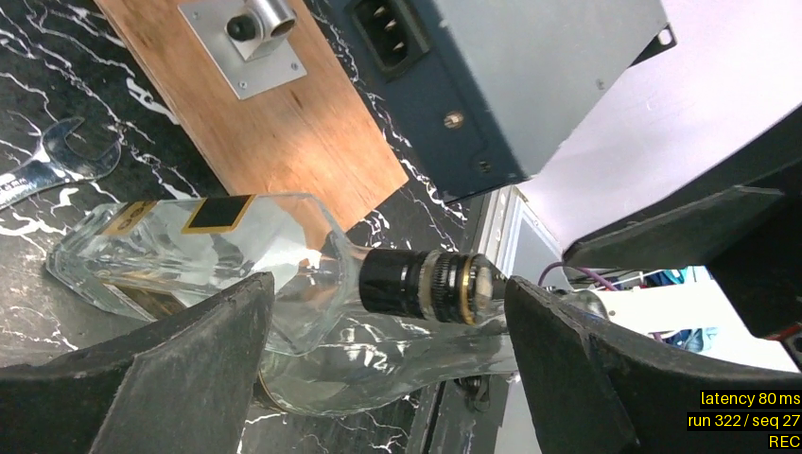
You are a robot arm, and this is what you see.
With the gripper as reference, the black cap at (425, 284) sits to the right.
